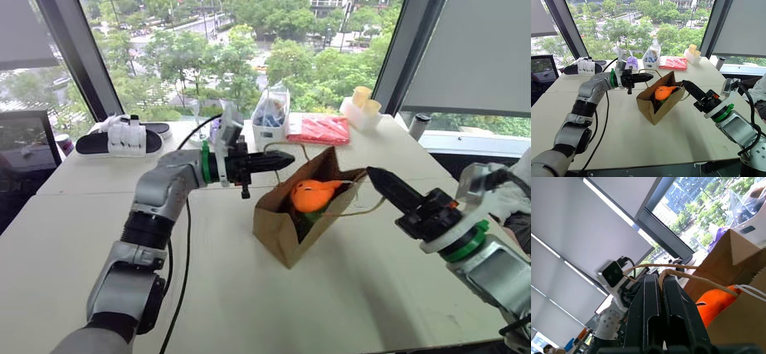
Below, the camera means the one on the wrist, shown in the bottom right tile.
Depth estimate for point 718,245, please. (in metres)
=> 0.287 metres
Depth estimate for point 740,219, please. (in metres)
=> 0.463 metres
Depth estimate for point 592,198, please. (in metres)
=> 1.108 metres
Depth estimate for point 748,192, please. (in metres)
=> 0.522 metres
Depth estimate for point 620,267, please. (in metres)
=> 0.284 metres
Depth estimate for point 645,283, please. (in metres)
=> 0.079 metres
